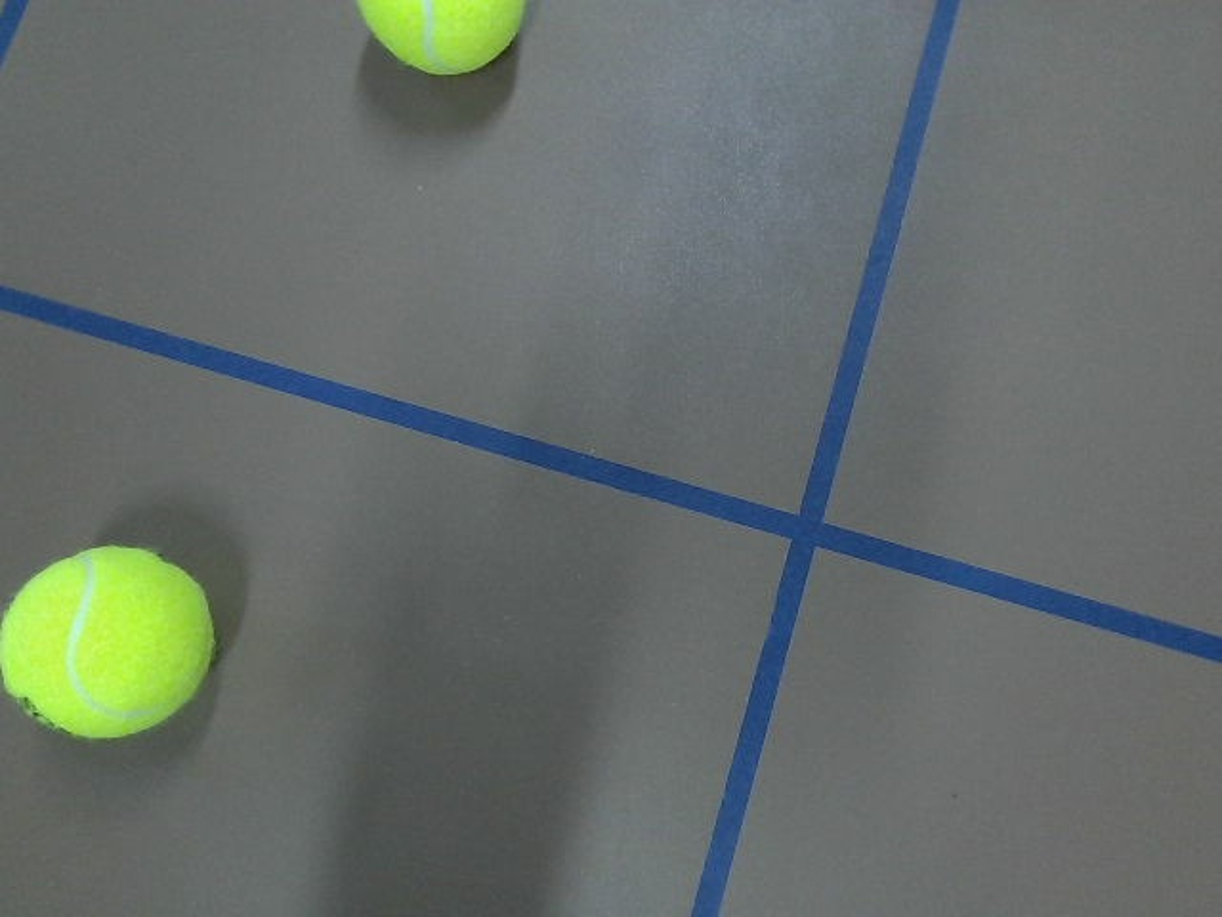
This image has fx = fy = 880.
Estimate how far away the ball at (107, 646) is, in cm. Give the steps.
Real span ≈ 6.6 cm
Edges: (107, 547), (107, 736)
Apparent span = 736 - 547 = 189 px
Distance from the camera = focal length · real span / apparent span = 880 · 6.6 / 189 = 30.7 cm
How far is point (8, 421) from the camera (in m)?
0.370
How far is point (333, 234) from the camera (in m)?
0.380
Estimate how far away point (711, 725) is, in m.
0.351
